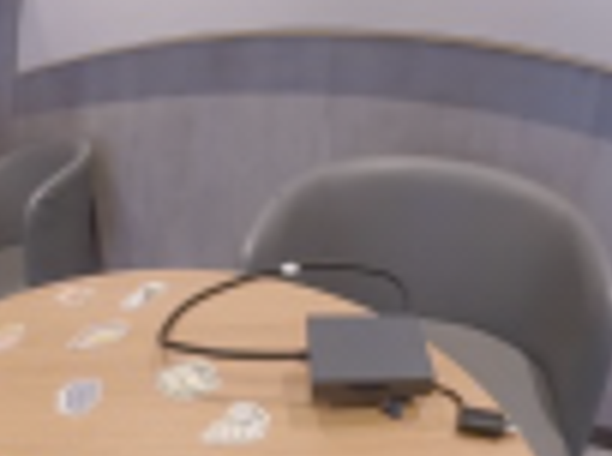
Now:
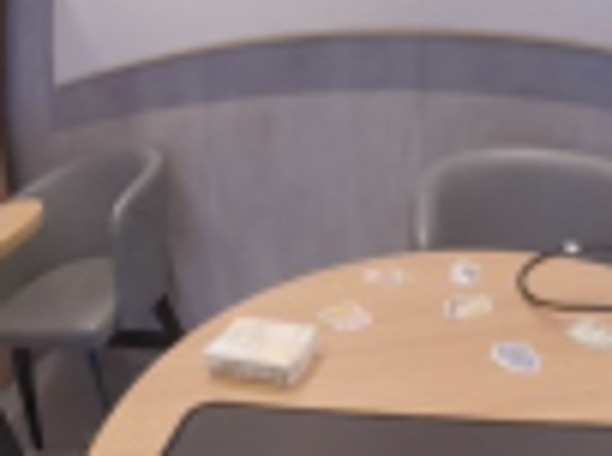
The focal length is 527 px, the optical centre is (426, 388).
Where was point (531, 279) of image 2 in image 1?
[197, 306]
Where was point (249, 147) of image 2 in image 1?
[171, 144]
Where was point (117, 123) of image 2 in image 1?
[63, 113]
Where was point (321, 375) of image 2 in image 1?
out of view
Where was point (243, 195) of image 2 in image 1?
[164, 192]
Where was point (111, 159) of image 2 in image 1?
[55, 147]
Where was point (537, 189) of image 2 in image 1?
[424, 202]
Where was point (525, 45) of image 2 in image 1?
[442, 47]
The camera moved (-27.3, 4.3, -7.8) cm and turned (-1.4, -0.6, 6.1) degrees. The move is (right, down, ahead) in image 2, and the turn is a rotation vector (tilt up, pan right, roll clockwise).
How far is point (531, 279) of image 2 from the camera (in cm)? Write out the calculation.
Match in image 1: (197, 306)
Lens distortion: too large to triangulate
Depth by eye ≈ 46.6 cm
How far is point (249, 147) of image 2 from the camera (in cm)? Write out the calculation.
Match in image 1: (171, 144)
Lens distortion: too large to triangulate
Depth by eye ≈ 129.2 cm
